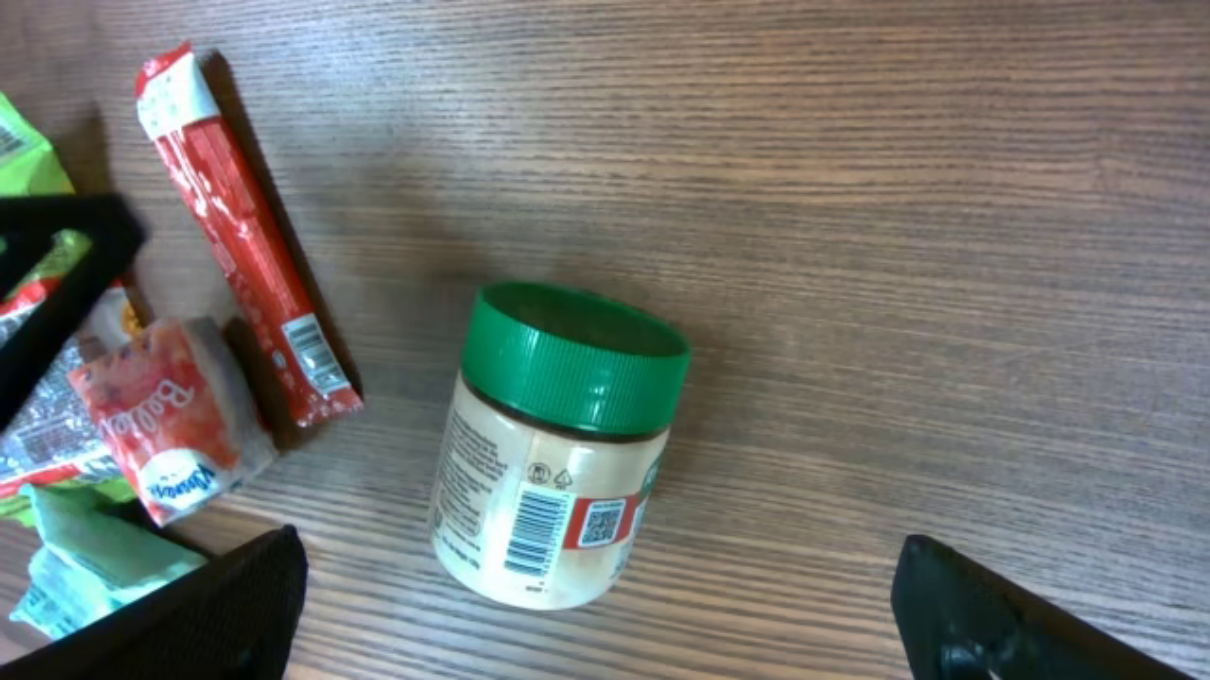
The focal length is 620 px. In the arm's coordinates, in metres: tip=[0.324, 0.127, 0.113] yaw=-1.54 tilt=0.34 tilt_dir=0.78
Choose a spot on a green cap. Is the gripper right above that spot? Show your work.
Green cap: at (573, 357)
Where the gripper would land: (666, 414)
Gap right in the image ~ -0.021 m
Gap up in the image ~ 0.019 m
Image right, in the arm's axes = (cos(yaw), sin(yaw)) = (cos(-1.54), sin(-1.54)) = (0.031, -1.000)
Image up, in the arm's axes = (-sin(yaw), cos(yaw)) = (1.000, 0.031)
Move = gap right * image right + gap up * image up = -0.021 * (0.031, -1.000) + 0.019 * (1.000, 0.031) = (0.018, 0.022) m
New position = tip + move = (0.324, 0.127) + (0.018, 0.022) = (0.342, 0.149) m
Distance to move = sqrt(0.018**2 + 0.022**2) = 0.028 m
Lined up (within 0.02 m)? 0.028 >= 0.02, so no
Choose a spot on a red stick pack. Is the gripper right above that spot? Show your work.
Red stick pack: at (182, 121)
Where the gripper would land: (666, 414)
Gap right in the image ~ -0.192 m
Gap up in the image ~ 0.090 m
Image right, in the arm's axes = (cos(yaw), sin(yaw)) = (cos(-1.54), sin(-1.54)) = (0.031, -1.000)
Image up, in the arm's axes = (-sin(yaw), cos(yaw)) = (1.000, 0.031)
Move = gap right * image right + gap up * image up = -0.192 * (0.031, -1.000) + 0.090 * (1.000, 0.031) = (0.084, 0.195) m
New position = tip + move = (0.324, 0.127) + (0.084, 0.195) = (0.408, 0.322) m
Distance to move = sqrt(0.084**2 + 0.195**2) = 0.212 m
Lined up (within 0.02 m)? 0.212 >= 0.02, so no
